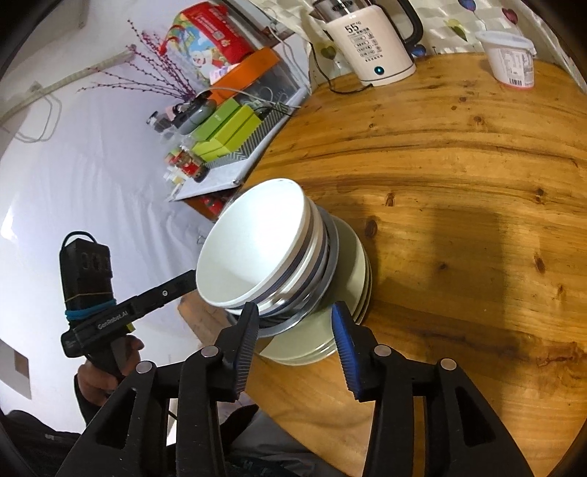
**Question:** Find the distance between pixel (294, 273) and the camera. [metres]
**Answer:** 0.137 m.

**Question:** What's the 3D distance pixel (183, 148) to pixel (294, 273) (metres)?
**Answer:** 0.990 m.

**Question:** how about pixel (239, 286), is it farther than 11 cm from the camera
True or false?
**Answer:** True.

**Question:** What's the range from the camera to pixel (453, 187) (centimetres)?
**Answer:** 17.9 cm.

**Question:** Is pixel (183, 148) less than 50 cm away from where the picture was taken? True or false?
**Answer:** False.

